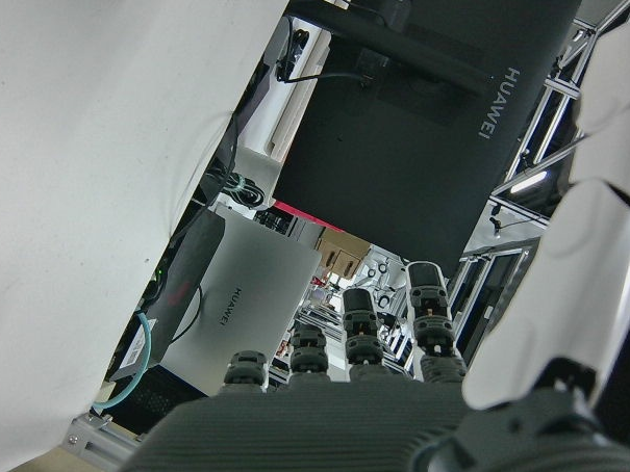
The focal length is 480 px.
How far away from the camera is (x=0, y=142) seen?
0.838 feet

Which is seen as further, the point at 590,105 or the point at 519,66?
the point at 519,66

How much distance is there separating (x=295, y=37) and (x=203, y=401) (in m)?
0.855

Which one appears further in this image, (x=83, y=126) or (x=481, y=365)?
(x=83, y=126)

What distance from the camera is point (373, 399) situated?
0.325ft

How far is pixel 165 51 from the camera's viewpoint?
36.1 cm

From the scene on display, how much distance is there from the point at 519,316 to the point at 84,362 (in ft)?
1.582

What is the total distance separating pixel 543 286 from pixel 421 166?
2.212 ft

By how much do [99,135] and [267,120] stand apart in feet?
2.128

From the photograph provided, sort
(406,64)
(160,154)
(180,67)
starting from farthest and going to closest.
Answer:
(406,64), (160,154), (180,67)

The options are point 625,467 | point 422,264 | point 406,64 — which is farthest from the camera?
point 406,64

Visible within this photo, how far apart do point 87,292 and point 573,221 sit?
1.364 feet

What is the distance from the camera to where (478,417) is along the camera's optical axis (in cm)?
7.9

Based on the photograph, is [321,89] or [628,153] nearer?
[628,153]

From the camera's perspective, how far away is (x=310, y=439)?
0.087 m

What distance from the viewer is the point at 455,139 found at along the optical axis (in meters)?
0.719

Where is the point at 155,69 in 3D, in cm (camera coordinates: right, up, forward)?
(-11.8, 12.4, 36.0)

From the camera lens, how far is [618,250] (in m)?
0.072

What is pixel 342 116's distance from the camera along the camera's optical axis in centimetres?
75.0

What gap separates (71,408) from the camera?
0.488 m

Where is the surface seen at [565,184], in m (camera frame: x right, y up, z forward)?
(0.045, 0.009, 0.086)

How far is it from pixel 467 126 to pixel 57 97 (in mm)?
579

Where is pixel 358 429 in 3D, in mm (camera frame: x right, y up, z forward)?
(8, -36, 88)
